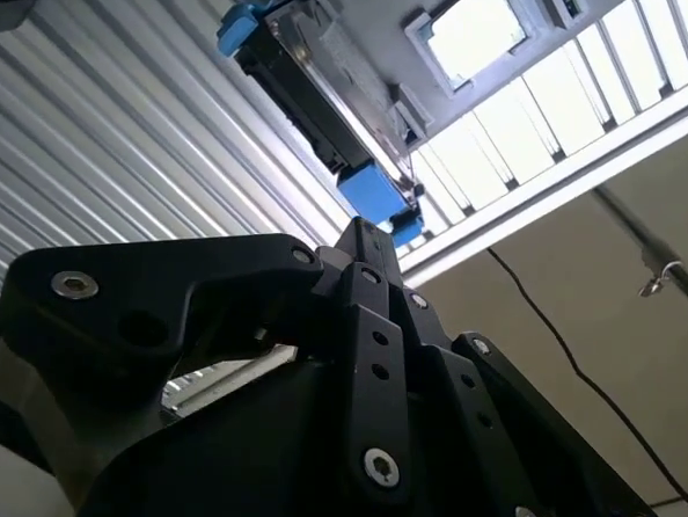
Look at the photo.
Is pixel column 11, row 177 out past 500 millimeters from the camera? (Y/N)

N

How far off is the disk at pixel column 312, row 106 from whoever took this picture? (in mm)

About 185 millimeters

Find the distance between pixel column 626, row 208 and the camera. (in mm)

About 589 millimeters

